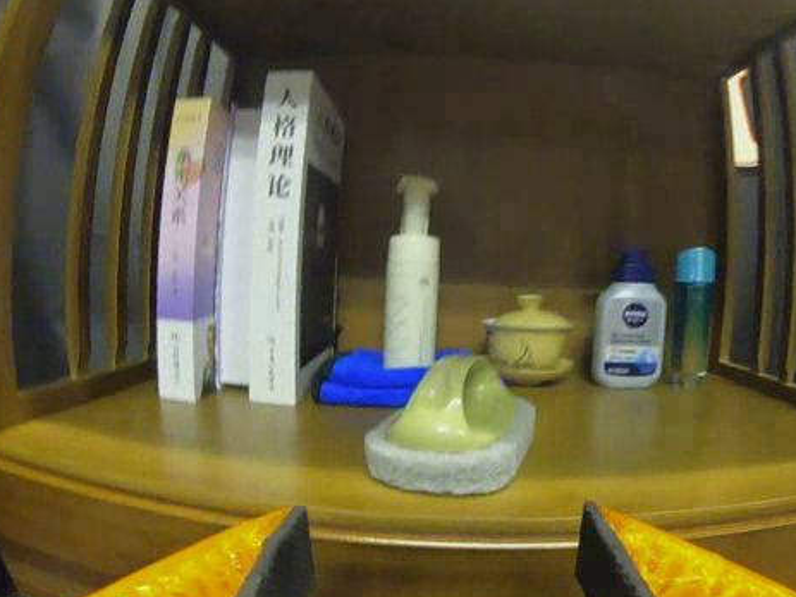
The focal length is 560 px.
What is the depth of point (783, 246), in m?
0.44
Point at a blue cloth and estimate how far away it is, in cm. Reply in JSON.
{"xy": [367, 375], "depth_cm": 39.1}
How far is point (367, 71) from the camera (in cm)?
54.4
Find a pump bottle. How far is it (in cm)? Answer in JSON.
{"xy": [413, 277], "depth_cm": 44.9}
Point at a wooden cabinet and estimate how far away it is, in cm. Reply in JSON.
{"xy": [463, 169], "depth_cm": 55.1}
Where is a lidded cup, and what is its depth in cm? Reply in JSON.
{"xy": [532, 336], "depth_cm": 46.1}
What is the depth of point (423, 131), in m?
0.55
